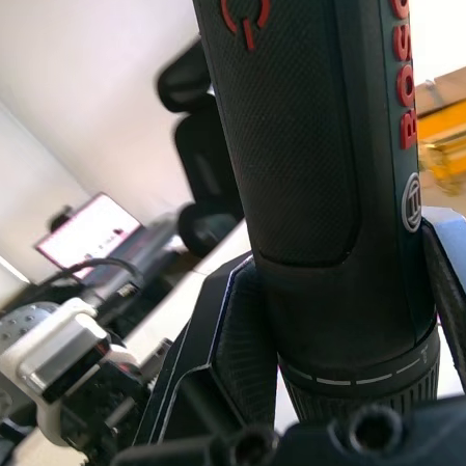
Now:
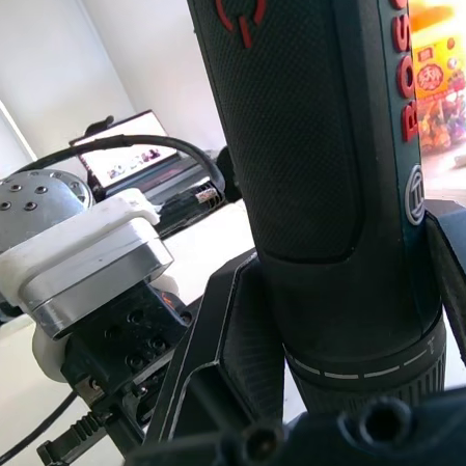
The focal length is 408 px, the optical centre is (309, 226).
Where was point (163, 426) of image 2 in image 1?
on the gripper
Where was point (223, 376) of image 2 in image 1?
on the gripper
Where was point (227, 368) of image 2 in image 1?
on the gripper
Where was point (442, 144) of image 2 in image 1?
hidden
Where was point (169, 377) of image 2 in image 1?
on the gripper
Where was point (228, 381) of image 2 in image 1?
on the gripper
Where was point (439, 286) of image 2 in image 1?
on the gripper
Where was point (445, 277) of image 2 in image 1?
on the gripper
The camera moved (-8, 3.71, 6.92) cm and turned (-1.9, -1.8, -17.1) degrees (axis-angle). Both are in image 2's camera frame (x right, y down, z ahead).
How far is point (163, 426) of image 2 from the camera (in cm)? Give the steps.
Match in image 1: it moves with the camera, so can't triangulate
Depth ≈ 5.6 cm
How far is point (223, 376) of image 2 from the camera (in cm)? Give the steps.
Match in image 1: it moves with the camera, so can't triangulate
Depth ≈ 6.2 cm
